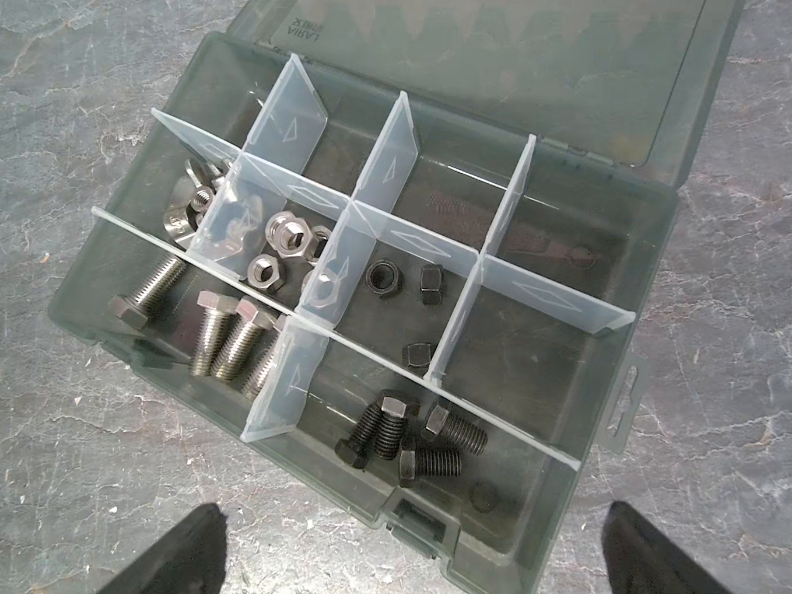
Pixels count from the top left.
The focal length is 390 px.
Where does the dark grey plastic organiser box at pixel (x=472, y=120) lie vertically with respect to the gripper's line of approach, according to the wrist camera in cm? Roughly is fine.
8 cm up

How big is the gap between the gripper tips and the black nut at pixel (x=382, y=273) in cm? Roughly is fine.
17 cm

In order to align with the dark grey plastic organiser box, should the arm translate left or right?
right

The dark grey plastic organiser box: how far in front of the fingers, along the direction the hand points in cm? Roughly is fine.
17 cm

